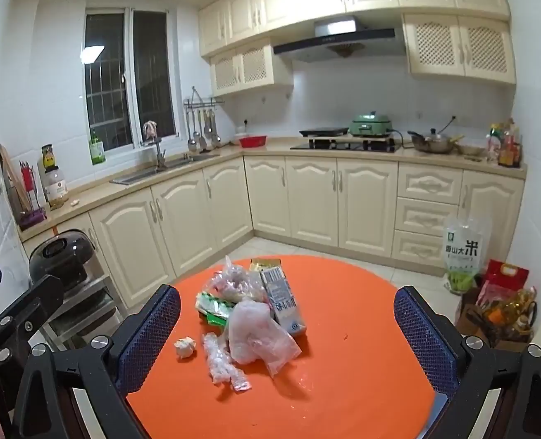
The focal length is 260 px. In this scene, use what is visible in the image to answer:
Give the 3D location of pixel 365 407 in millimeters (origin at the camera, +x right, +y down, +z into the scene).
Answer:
(121, 252, 255)

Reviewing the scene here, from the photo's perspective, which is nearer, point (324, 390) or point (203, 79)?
point (324, 390)

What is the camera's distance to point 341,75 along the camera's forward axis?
6.052ft

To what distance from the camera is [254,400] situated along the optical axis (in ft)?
0.961

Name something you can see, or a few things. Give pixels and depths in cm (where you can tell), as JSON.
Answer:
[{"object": "milk carton", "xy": [284, 301], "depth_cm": 39.3}, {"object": "clear plastic bag", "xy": [257, 336]}, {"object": "small paper wad", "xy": [186, 347], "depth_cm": 36.9}, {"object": "rice bag", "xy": [464, 253], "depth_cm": 118.2}, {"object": "round orange table", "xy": [330, 425], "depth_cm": 24.1}, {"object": "crumpled clear wrapper", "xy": [220, 361]}]

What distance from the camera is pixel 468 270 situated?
117.3 centimetres

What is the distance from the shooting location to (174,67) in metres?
1.976

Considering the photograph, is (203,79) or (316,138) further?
(203,79)

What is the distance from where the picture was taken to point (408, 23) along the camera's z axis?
44.49 inches

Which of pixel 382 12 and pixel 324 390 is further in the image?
pixel 382 12

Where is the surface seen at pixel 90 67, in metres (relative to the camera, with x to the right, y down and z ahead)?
(-1.516, -1.244, 1.441)

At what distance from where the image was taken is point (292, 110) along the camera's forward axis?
222.9 cm

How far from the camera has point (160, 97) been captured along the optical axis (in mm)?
2006

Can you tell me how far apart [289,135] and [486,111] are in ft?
5.818

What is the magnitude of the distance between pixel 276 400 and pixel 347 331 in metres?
0.172

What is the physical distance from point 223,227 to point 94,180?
43.42 inches

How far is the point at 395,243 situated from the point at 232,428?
157.6 centimetres

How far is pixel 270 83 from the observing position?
1.939 meters
